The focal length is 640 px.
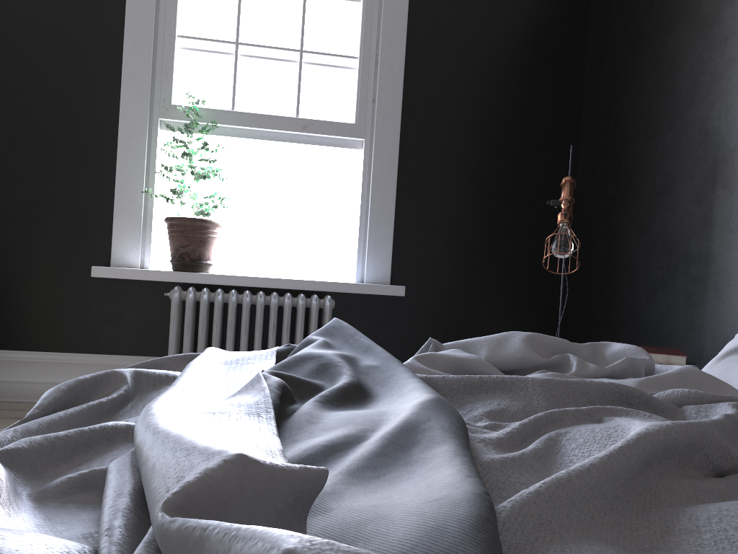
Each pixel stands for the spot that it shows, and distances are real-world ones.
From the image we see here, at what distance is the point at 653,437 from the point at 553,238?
13.0 ft

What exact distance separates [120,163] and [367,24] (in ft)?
6.22

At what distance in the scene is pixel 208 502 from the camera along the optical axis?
504 mm

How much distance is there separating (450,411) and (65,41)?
13.8 ft

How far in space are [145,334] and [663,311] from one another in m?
3.25

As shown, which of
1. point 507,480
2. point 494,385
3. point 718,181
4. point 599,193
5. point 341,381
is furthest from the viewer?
point 599,193

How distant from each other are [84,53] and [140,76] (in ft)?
1.42

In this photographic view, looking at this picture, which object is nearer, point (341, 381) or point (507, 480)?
point (507, 480)

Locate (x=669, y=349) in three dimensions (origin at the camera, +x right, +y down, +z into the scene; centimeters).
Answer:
(135, 27, 287)

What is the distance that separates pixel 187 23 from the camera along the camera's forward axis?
421 centimetres

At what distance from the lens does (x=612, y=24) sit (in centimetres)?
440

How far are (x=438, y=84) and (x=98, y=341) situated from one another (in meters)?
2.94

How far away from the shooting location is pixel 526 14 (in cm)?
467

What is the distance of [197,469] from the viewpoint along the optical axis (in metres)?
0.55

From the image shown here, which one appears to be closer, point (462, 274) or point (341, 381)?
point (341, 381)

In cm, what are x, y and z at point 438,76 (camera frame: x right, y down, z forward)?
(50, -153, 457)

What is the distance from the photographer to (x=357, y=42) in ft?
14.4

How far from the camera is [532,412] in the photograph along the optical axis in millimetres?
1340

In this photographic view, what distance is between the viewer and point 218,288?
4368 mm

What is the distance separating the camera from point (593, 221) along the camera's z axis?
14.7 feet

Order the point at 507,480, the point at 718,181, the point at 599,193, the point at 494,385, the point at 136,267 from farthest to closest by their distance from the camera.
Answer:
1. the point at 599,193
2. the point at 136,267
3. the point at 718,181
4. the point at 494,385
5. the point at 507,480

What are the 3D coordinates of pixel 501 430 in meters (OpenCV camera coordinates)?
(0.25, 0.27, 1.23)

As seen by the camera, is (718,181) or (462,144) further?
(462,144)
